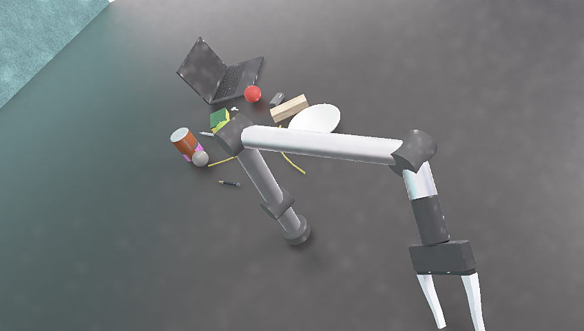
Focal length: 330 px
Tell me the depth offset from the spot at x=282, y=214 to the bowl at x=317, y=118. Measure in centimetres. Leave out the unit.
=> 38.1
Please report the distance between the lens and the spot at x=116, y=316. Measure in centimetres. Leave out the unit.
=> 87.6
how much further back is the sponge at x=217, y=118 compared to the spot at x=523, y=242
Measure in centimetres. Leave out the unit.
=> 69.0
